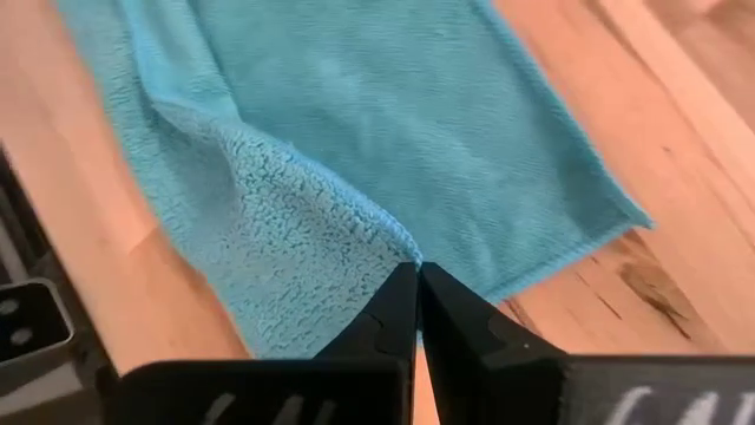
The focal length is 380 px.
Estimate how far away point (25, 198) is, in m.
0.243
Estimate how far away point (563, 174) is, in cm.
13.7
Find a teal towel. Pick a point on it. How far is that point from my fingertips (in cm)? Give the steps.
Where the fingertips would meet: pixel (420, 279), depth ~ 10.9 cm
Teal towel: pixel (326, 119), depth ~ 16.1 cm
Ahead = object depth - fingertip depth = 16.1 - 10.9 = 5.2 cm
Right of the fingertips ~ -3.5 cm
Down from the fingertips ~ -5.8 cm
Distance = sqrt(ahead**2 + right**2 + down**2) = sqrt(5.2**2 + (-3.5)**2 + (-5.8)**2) = 8.5 cm
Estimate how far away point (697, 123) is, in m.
0.124
